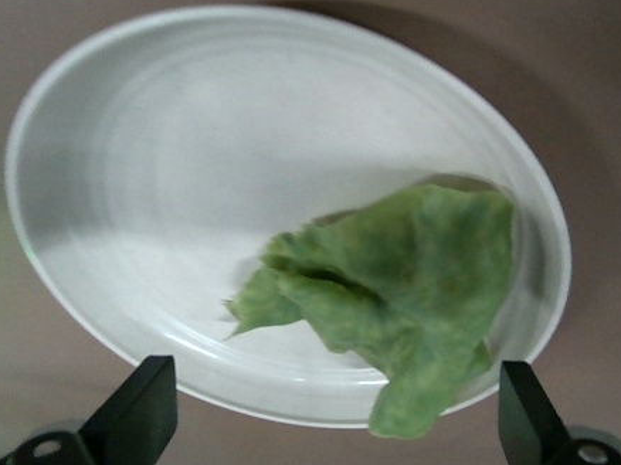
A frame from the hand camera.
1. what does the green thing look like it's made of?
It looks like a soft, wrinkled leaf, probably lettuce, though it could be an imitation one.
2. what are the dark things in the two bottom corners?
They're the two black fingers of the gripper.
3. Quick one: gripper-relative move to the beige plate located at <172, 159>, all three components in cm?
left 6.2 / up 6.6 / forward 4.0
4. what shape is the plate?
oval with a raised rim
